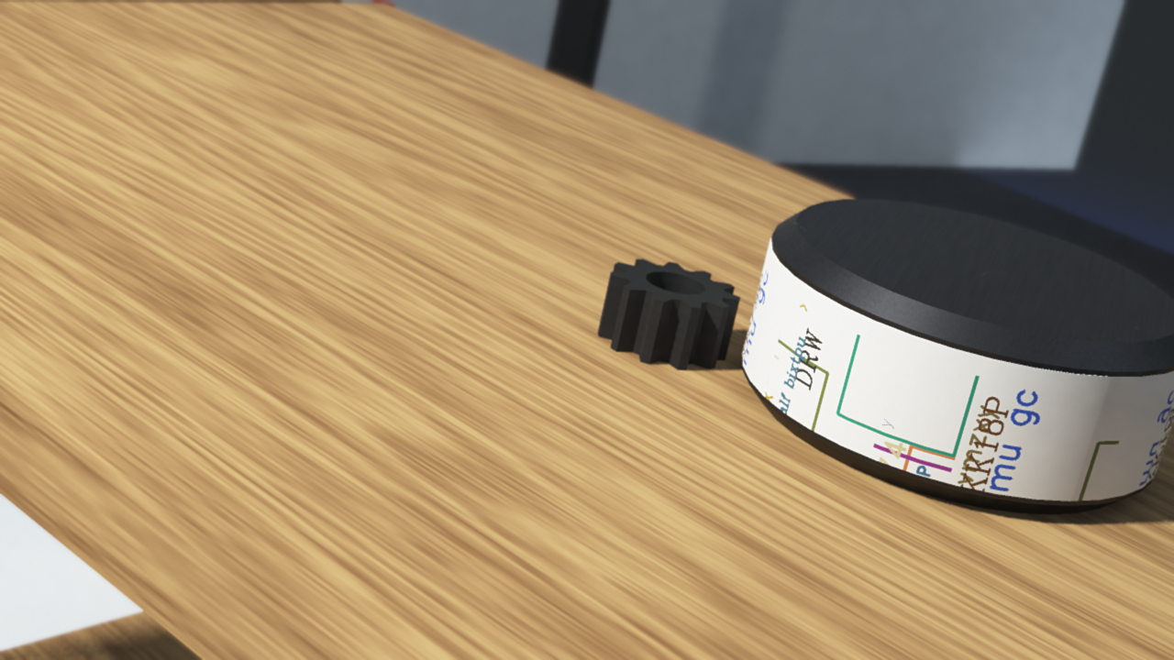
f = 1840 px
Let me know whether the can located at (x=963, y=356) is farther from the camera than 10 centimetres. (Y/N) Y
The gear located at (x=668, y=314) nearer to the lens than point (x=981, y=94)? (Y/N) Y
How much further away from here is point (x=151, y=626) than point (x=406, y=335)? around 31.7 centimetres
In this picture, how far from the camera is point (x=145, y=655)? around 65.9 centimetres
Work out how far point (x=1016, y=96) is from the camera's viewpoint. around 568.7 centimetres
